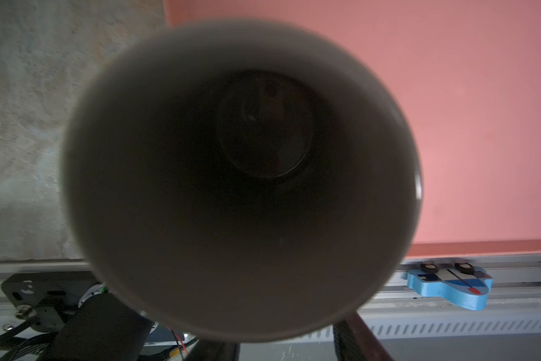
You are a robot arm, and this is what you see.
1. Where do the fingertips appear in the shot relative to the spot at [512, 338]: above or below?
Above
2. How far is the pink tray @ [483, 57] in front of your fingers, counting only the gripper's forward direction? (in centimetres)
Around 9.7 centimeters
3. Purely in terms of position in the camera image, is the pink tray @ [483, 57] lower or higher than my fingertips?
Higher
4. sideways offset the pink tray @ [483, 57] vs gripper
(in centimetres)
12.8 centimeters right
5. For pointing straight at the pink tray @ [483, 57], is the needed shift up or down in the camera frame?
Up
